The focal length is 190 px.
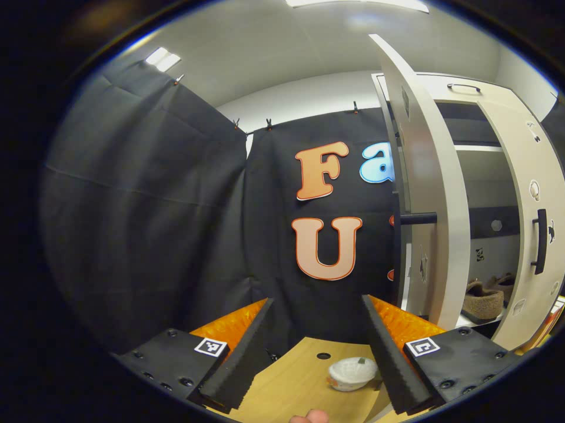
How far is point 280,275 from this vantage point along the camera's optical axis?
1083 mm

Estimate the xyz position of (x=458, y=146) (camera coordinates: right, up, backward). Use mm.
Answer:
(453, 209, -308)

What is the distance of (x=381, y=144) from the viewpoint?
0.894m

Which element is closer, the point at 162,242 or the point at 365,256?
the point at 162,242

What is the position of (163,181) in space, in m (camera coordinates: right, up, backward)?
(-0.494, 0.136, -0.656)

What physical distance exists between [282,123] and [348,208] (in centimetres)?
97.0

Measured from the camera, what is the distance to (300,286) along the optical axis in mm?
1001

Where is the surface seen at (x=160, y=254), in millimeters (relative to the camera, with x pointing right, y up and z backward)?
(-470, -175, -587)

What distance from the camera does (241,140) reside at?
4.253 ft

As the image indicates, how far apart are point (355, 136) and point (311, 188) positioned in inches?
18.30

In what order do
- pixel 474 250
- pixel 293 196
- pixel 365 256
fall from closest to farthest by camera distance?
1. pixel 474 250
2. pixel 365 256
3. pixel 293 196

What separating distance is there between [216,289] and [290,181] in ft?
2.619

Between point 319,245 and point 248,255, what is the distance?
0.413 metres

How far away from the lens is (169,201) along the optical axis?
677 millimetres

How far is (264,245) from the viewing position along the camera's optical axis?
107.7 centimetres

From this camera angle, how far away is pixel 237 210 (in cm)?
108.6

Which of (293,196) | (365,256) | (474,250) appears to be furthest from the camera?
(293,196)

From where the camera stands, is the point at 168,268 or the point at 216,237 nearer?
the point at 168,268

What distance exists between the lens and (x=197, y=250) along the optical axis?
0.767m

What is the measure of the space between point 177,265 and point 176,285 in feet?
0.291

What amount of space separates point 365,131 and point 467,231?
3.665 ft

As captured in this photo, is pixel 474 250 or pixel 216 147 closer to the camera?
pixel 474 250

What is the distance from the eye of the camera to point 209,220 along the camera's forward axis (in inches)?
34.53
